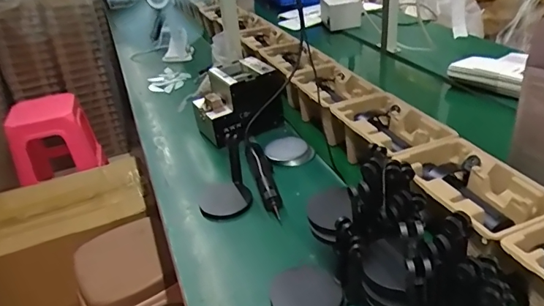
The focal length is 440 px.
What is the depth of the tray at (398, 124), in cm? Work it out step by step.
Opposite edges: (347, 159), (456, 132)
Actual span across the view ≈ 22.5 cm
Apparent span = √((456 - 347)² + (159 - 132)²) = 112 px
Distance from the camera = focal length × actual span / apparent span = 440 × 22.5 / 112 = 88.4 cm
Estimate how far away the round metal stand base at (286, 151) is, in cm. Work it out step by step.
Opposite edges: (263, 151), (314, 151)
Actual span across the view ≈ 11.2 cm
Apparent span = 314 - 263 = 51 px
Distance from the camera = focal length × actual span / apparent span = 440 × 11.2 / 51 = 96.6 cm
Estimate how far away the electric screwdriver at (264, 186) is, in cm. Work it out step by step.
Opposite edges: (249, 141), (280, 221)
Actual span across the view ≈ 17.4 cm
Apparent span = √((280 - 249)² + (221 - 141)²) = 86 px
Distance from the camera = focal length × actual span / apparent span = 440 × 17.4 / 86 = 89.0 cm
